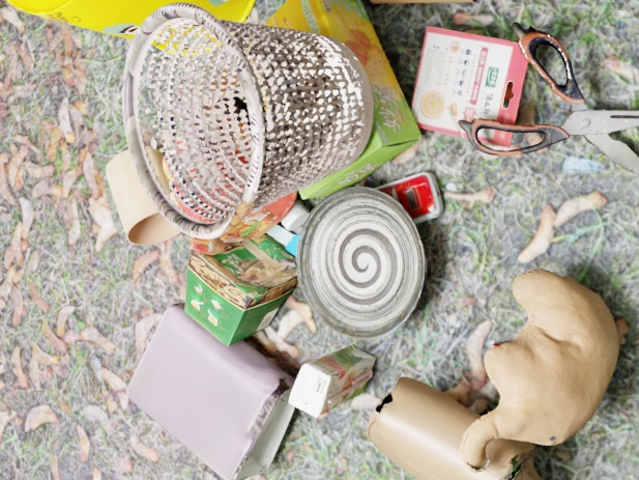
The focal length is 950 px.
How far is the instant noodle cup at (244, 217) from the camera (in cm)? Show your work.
Endpoints: (158, 159), (297, 197)
Actual size ≈ 16.8 cm
Size in pixels = sqrt((297 - 158)^2 + (197 - 159)^2) = 144 px
Depth = focal length * actual size / size in pixels = 950 * 16.8 / 144 = 110.8 cm
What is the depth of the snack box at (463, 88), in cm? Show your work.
Endpoints: (416, 75), (522, 96)
Actual size ≈ 11.9 cm
Size in pixels = sqrt((522 - 416)^2 + (96 - 75)^2) = 108 px
Depth = focal length * actual size / size in pixels = 950 * 11.9 / 108 = 104.7 cm
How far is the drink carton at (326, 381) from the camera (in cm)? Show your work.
Endpoints: (291, 404), (370, 354)
Actual size ≈ 10.9 cm
Size in pixels = sqrt((370 - 291)^2 + (404 - 354)^2) = 93 px
Depth = focal length * actual size / size in pixels = 950 * 10.9 / 93 = 111.3 cm
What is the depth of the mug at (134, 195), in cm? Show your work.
Endpoints: (112, 157), (165, 242)
Actual size ≈ 12.8 cm
Size in pixels = sqrt((165 - 112)^2 + (242 - 157)^2) = 100 px
Depth = focal length * actual size / size in pixels = 950 * 12.8 / 100 = 121.6 cm
